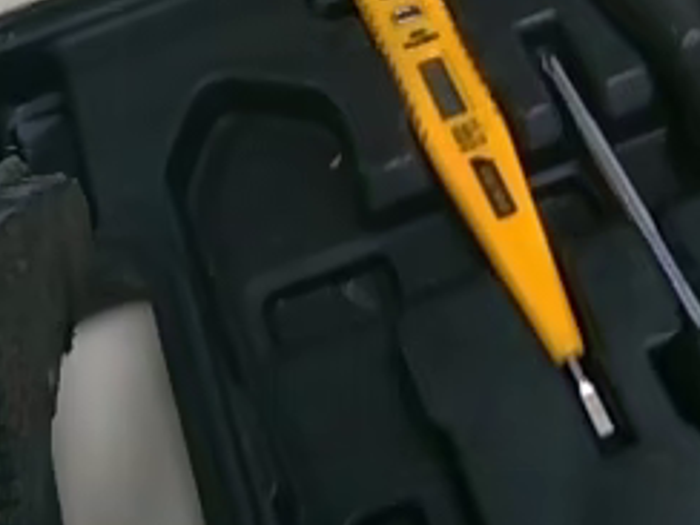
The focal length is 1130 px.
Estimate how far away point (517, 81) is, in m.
0.240
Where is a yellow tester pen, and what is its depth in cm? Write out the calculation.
Location: (460, 124)
Edge pixels: (460, 207), (522, 176)
Size in pixels = √((522 − 460)² + (207 − 176)²) = 69 px
Actual size ≈ 1.4 cm
Distance = focal length × actual size / size in pixels = 1130 × 1.4 / 69 = 22.9 cm
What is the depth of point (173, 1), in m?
0.266
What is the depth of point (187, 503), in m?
0.210
